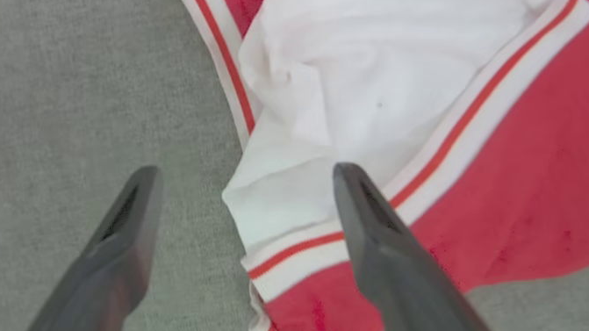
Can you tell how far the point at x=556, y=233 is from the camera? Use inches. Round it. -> 8 inches.
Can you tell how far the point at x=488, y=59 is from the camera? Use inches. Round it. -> 7 inches.
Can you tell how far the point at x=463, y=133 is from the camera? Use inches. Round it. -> 7 inches.
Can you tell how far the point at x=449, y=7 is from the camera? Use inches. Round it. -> 7 inches.
